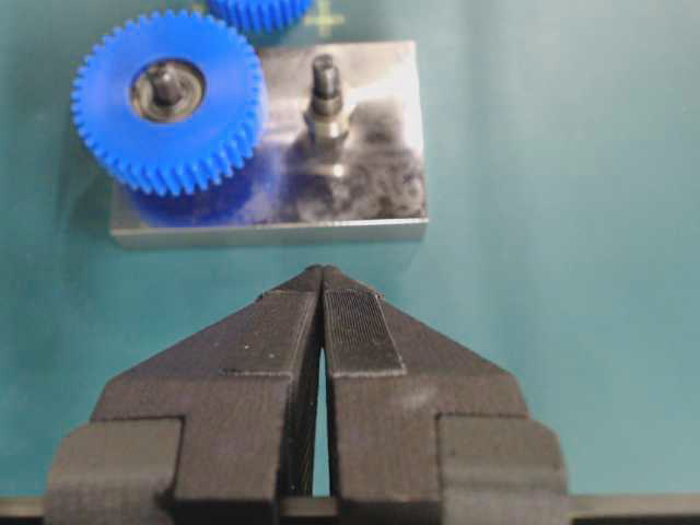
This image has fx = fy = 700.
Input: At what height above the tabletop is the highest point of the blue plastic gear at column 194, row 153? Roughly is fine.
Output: 63 mm
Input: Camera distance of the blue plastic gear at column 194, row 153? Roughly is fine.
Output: 276 mm
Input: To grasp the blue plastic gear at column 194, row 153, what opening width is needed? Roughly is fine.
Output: 79 mm
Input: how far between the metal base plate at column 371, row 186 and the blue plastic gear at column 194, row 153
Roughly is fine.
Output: 82 mm
